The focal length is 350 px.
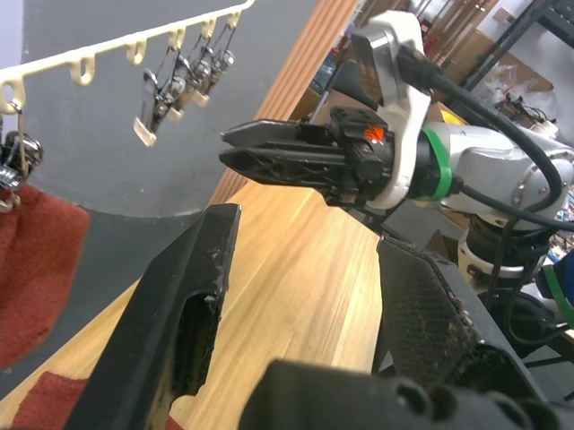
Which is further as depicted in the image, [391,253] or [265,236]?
[265,236]

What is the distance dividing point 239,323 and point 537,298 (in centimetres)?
31.0

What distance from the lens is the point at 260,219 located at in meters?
0.574

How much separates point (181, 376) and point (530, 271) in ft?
1.060

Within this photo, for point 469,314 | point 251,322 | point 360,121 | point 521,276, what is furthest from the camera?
point 251,322

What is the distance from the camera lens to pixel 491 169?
230 mm

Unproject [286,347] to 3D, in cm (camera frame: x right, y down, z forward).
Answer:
(-0.1, 15.5, 41.5)

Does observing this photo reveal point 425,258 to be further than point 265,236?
No

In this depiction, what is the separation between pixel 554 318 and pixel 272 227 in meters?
0.374

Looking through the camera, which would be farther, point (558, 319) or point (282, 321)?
point (282, 321)

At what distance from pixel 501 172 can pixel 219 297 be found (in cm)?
23.1

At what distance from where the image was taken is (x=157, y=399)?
4.9 cm

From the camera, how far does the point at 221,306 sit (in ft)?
0.209

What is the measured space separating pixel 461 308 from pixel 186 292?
5.2 cm

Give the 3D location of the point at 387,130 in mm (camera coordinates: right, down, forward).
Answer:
(60, -52, 213)

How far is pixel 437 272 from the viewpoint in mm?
76

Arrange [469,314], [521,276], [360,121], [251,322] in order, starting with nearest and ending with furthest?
[469,314] < [360,121] < [521,276] < [251,322]

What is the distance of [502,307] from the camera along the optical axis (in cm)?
31.9

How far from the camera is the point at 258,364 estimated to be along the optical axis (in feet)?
1.275

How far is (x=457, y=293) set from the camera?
0.071 metres

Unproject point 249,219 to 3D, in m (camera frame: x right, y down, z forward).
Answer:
(-0.061, 0.007, 0.568)

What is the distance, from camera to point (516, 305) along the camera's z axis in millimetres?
323
